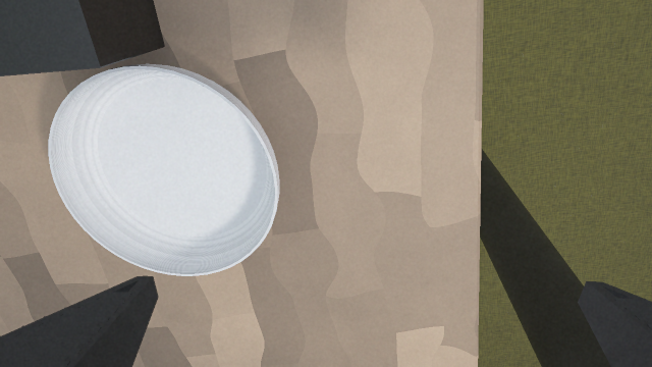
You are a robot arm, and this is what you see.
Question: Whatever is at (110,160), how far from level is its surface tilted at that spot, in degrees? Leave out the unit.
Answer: 0

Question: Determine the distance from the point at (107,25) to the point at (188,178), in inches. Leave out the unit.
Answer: 3.7

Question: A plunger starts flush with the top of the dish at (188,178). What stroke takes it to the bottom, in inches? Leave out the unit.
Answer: 1.0

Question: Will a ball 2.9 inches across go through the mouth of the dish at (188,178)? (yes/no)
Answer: Yes

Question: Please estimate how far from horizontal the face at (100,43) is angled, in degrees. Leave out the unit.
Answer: 90

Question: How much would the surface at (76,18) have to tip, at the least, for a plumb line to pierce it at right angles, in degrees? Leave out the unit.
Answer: 0

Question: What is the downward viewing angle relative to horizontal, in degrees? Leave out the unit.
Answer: 63

